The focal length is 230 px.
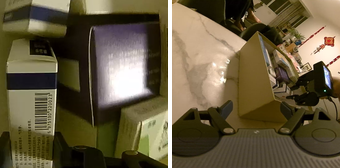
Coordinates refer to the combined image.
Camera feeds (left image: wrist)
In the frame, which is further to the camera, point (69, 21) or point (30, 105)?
point (69, 21)

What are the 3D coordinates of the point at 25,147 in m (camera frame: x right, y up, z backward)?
(-0.032, -0.036, -0.126)

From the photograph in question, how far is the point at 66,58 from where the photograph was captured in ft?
0.490

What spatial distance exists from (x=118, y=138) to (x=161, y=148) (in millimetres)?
35

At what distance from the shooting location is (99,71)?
5.31 inches

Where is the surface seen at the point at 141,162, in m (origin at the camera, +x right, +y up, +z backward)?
(0.024, -0.031, -0.088)

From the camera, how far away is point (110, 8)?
153 millimetres

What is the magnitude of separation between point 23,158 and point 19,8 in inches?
3.65

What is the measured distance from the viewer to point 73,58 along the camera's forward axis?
5.61 inches

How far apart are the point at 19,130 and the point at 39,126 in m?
0.012

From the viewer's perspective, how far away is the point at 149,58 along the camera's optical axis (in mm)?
157

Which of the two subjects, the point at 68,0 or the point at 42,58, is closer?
the point at 42,58

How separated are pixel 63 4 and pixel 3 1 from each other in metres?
0.064

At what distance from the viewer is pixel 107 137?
15.1cm

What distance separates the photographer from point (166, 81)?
6.37 inches

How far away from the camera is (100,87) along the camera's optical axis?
0.138m

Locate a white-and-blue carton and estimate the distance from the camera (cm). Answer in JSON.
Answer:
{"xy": [31, 104], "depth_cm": 11.8}
